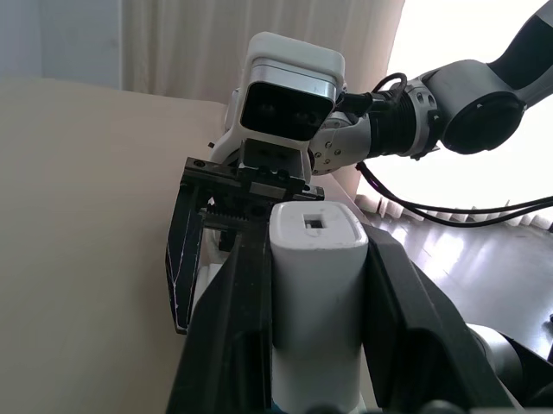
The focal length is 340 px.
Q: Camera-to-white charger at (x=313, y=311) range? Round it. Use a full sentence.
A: The camera sees the white charger at (x=313, y=311) at a depth of 3 inches.
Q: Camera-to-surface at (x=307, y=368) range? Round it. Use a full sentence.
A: The camera sees the surface at (x=307, y=368) at a depth of 3 inches.
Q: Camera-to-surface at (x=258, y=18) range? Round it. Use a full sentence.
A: The camera sees the surface at (x=258, y=18) at a depth of 48 inches.
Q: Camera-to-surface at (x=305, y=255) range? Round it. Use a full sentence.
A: The camera sees the surface at (x=305, y=255) at a depth of 3 inches.
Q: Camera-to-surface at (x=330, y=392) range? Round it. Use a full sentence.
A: The camera sees the surface at (x=330, y=392) at a depth of 3 inches.
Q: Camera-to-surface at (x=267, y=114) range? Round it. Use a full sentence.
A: The camera sees the surface at (x=267, y=114) at a depth of 6 inches.
